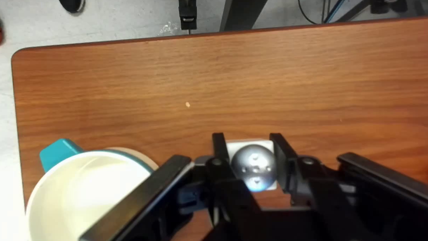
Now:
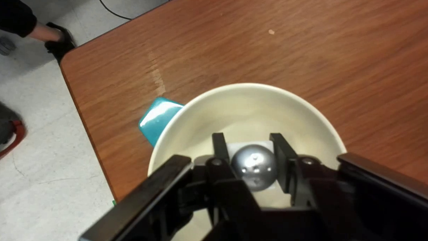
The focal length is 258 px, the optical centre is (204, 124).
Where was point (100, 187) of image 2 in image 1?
hidden
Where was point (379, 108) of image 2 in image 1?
hidden
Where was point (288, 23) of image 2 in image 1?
[205, 103]
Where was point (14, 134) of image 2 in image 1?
out of view
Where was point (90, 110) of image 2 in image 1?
[25, 106]
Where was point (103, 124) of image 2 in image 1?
[31, 122]
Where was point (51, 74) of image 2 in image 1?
out of view
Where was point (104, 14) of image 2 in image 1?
out of view
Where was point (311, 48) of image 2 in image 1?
[212, 130]
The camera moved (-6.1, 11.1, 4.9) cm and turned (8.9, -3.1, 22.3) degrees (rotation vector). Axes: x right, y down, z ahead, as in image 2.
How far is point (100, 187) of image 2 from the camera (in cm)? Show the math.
Match in image 1: hidden, so can't triangulate
Depth ≈ 96.4 cm
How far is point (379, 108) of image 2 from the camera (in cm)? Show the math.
Match in image 1: hidden, so can't triangulate
Depth ≈ 22.1 cm
